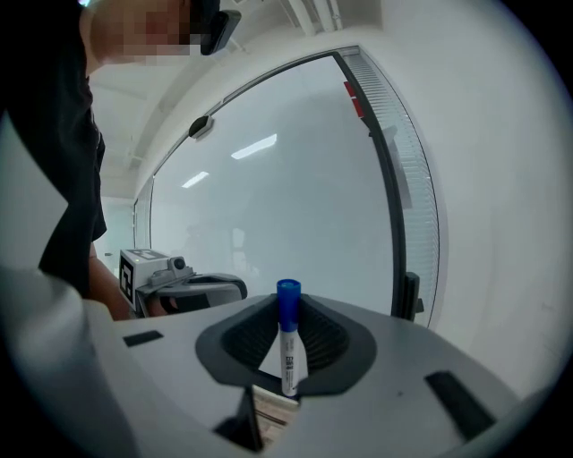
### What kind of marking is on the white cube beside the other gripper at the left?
A black-and-white square marker pattern

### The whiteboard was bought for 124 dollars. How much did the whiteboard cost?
124 dollars

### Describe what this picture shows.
A gripper holds a blue-capped marker upright in front of a large whiteboard, while a person stands at the left near another gripper device.

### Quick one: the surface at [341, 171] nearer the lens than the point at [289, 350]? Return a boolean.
false

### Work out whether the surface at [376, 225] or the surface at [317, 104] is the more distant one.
the surface at [317, 104]

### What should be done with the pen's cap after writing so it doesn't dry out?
Push it firmly back on

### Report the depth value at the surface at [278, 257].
~26.0 cm

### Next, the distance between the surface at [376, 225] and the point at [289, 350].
~20.1 cm

